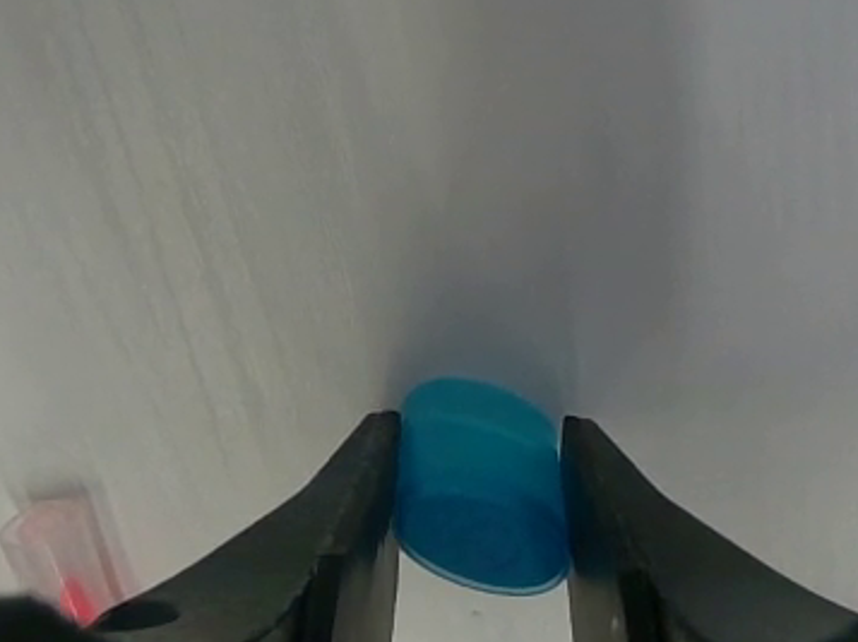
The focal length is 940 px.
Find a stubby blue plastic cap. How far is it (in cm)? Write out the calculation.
Pixel: (484, 513)
Edge pixels: (483, 383), (483, 590)
Span in pixels = 590 - 383 = 207 px
Actual span ~ 3.2 cm
Depth = focal length * actual span / span in pixels = 940 * 3.2 / 207 = 14.5 cm
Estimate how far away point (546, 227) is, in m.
0.141
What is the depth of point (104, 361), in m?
0.147
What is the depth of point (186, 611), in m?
0.075
